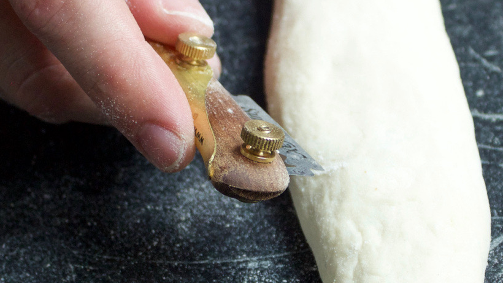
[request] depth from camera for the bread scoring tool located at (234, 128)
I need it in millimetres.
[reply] Around 259 mm
